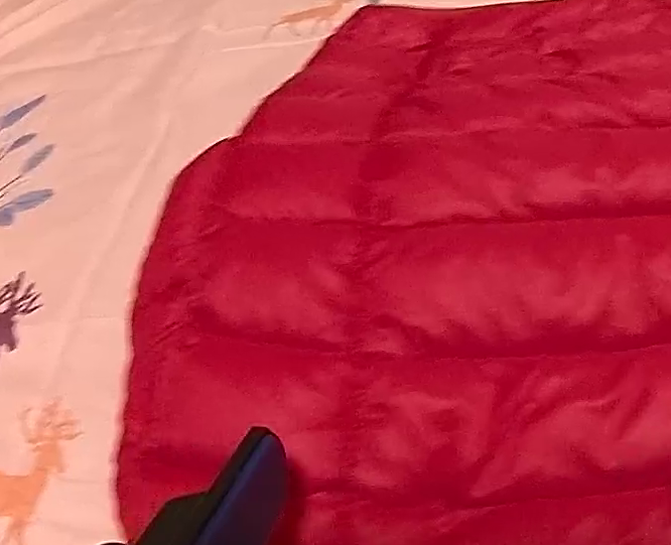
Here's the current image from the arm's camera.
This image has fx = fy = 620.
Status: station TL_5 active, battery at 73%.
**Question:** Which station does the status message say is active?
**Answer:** TL_5

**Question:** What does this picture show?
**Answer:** A red quilted, padded garment or cover lies on a pale sheet printed with deer and leaves, with a dark gripper tip at the bottom edge.

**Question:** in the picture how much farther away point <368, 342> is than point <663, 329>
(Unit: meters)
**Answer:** 0.022

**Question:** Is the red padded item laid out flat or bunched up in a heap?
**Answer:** It is laid out mostly flat.

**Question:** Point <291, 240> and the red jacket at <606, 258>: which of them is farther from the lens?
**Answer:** point <291, 240>

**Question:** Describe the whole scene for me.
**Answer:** A shiny red padded item with stitched horizontal channels covers much of the view. It rests on a pale pinkish sheet decorated with orange and dark deer and bluish leaves. Part of a dark gripper reaches in from the bottom edge.

